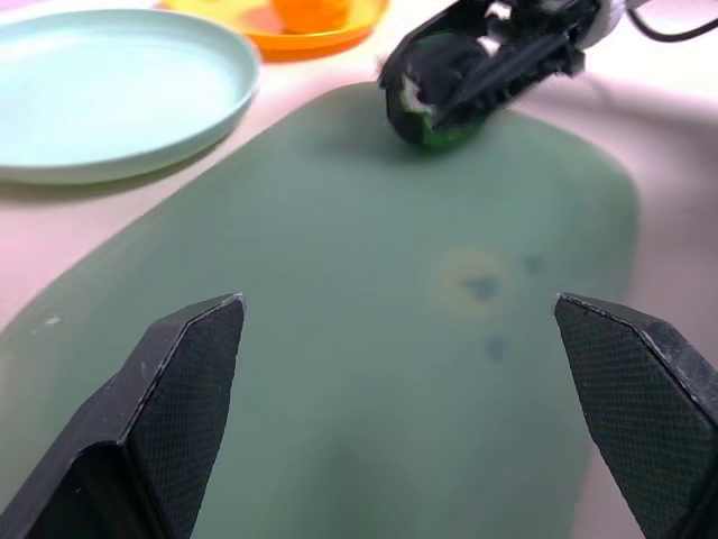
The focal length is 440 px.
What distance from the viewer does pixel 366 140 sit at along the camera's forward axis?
0.265 m

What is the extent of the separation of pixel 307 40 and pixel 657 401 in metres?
0.350

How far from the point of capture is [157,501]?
61 millimetres

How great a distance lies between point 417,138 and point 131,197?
156 millimetres

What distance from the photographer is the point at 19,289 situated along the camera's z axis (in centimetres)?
18.4

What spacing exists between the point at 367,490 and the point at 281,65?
30.3 cm

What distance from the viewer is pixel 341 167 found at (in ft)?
0.809

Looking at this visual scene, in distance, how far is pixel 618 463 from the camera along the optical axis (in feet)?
0.256

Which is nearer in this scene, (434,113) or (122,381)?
(122,381)

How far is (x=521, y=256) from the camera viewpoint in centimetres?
20.6

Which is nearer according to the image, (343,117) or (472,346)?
(472,346)

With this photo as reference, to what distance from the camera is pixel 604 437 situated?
8.3 centimetres

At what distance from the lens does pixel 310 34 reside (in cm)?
36.7

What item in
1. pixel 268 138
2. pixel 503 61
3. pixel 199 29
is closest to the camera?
pixel 503 61

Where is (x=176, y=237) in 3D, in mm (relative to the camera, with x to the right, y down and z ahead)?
(-86, -16, 207)

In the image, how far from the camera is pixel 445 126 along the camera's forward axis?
0.764ft

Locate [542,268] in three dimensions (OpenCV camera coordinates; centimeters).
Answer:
(8.4, -0.1, 20.2)

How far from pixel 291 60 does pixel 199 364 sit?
0.318 meters

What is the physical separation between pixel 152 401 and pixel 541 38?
0.779 ft

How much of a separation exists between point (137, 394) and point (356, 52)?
352 millimetres

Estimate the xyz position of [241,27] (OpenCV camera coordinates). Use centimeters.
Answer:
(-9.8, -20.4, 36.7)

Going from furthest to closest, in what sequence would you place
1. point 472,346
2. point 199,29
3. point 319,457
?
point 199,29
point 472,346
point 319,457

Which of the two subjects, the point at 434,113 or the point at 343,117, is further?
the point at 343,117
